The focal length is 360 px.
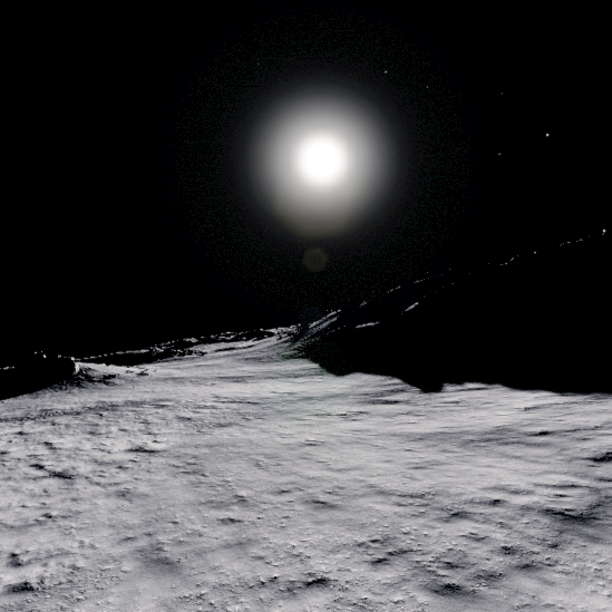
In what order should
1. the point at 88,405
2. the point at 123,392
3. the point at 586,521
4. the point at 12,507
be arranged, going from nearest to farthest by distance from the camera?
the point at 586,521 < the point at 12,507 < the point at 88,405 < the point at 123,392

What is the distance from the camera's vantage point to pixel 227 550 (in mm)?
8183

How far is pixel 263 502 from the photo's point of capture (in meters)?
10.4

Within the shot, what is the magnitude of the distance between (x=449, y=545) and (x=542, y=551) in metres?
1.79

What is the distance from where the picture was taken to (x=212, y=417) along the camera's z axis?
72.5ft

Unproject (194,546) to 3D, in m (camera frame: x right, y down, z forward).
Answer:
(-2.50, 5.45, 8.39)

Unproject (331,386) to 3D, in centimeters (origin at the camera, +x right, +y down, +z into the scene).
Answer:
(234, 729, 3220)

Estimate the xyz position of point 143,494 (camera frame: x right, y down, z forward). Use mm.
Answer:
(-4961, 5804, 11356)

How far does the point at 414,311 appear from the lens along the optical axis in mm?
52237

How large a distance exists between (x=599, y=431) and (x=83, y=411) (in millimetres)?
29700

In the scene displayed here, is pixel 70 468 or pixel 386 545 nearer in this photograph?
pixel 386 545

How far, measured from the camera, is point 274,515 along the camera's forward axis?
9.58 meters

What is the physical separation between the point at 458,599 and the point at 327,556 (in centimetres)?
260

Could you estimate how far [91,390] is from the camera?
1433 inches

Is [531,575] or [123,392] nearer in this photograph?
[531,575]

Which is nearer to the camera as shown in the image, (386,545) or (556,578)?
(556,578)

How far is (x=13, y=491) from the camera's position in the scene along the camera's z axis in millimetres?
12195

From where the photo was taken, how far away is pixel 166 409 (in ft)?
82.8

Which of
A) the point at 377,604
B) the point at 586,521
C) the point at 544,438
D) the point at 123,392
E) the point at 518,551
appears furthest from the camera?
the point at 123,392

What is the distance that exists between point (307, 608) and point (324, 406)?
1734 cm

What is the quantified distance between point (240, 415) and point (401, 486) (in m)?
13.4

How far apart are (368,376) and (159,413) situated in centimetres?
1967

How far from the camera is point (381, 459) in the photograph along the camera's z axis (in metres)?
13.3
